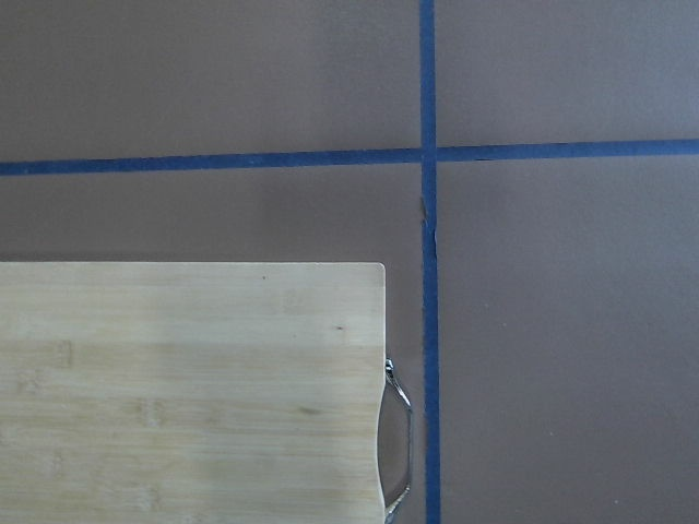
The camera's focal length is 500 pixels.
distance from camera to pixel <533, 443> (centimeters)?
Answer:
34.2 cm
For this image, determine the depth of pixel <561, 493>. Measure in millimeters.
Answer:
340 mm
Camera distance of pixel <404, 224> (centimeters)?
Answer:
34.9 cm
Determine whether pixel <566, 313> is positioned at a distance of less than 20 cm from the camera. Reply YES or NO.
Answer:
NO
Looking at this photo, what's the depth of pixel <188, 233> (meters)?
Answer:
0.357 m
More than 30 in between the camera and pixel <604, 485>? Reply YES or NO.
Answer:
NO
